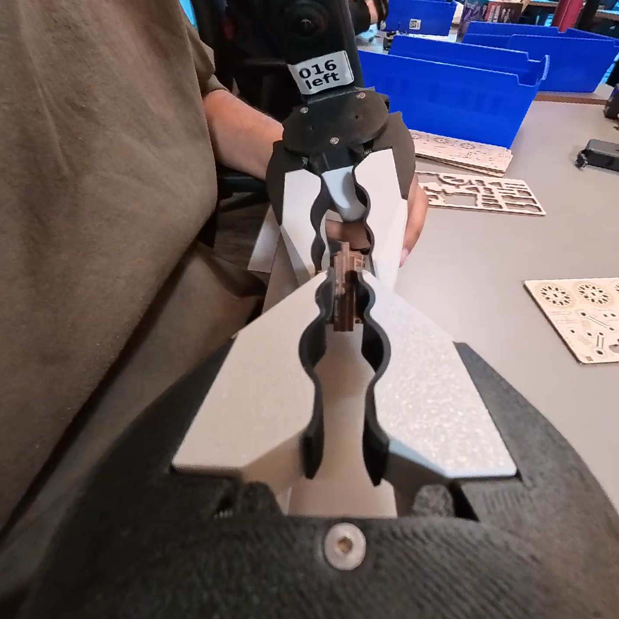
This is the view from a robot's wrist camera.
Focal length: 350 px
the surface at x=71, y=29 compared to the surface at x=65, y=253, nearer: surface at x=65, y=253
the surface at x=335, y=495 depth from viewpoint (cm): 18
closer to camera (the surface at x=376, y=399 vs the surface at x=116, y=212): surface at x=376, y=399
